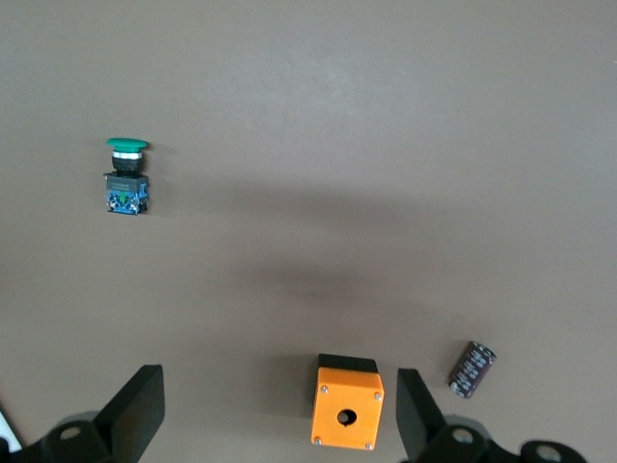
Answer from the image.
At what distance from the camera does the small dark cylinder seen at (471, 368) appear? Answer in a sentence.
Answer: The z-distance from the camera to the small dark cylinder seen at (471, 368) is 46.2 centimetres.
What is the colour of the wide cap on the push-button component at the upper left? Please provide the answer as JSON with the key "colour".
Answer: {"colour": "green"}
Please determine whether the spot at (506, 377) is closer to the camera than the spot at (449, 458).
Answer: No.
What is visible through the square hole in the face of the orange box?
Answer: The hole is round, not square.
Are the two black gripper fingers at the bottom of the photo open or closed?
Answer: Open
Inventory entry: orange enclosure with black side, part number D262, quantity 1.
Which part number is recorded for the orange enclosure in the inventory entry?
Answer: D262
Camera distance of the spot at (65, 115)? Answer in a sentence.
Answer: The camera's distance to the spot at (65, 115) comes out to 43.0 centimetres.
